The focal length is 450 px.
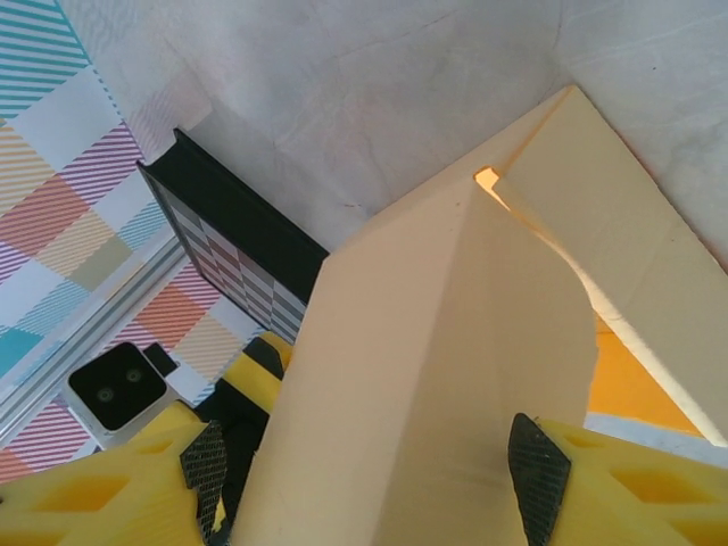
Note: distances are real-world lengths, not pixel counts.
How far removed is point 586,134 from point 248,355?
18.4 cm

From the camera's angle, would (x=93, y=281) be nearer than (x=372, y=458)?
No

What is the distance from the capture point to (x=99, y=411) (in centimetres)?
24.5

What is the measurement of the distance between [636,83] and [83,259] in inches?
26.26

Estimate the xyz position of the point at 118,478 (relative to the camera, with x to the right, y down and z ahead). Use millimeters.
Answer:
(-37, 32, 69)

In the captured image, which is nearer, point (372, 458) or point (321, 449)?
point (372, 458)

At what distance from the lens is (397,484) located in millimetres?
91

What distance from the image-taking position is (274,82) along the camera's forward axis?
0.213 m

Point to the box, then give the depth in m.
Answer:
(455,375), 0.100 m

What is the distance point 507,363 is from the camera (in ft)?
0.344

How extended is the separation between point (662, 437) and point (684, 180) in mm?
181

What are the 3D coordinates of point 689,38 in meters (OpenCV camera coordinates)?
(0.071, -0.051, 0.095)

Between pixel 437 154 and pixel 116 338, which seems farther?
pixel 116 338

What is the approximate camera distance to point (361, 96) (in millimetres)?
181

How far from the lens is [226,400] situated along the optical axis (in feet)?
0.872

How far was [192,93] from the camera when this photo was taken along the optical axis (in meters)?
0.285

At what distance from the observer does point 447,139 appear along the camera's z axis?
168mm

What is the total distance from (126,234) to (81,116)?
0.248 metres
